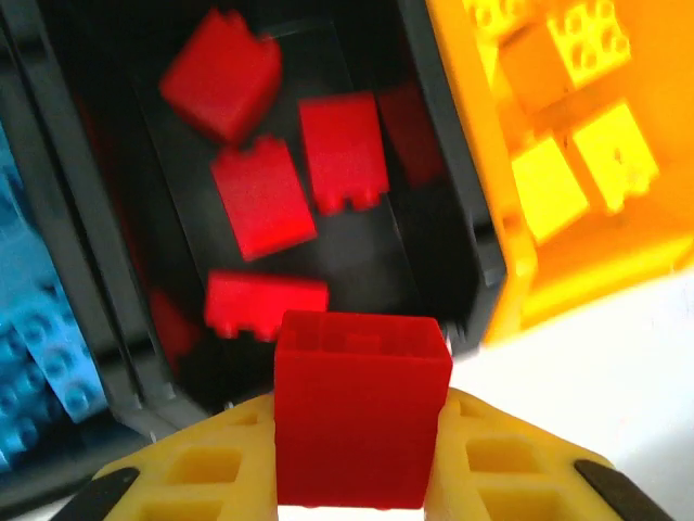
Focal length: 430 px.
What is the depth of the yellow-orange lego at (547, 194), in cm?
19.2
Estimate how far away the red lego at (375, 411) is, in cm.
7.4
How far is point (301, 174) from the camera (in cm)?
20.2
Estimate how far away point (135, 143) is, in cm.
16.8
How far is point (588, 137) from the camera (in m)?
0.191
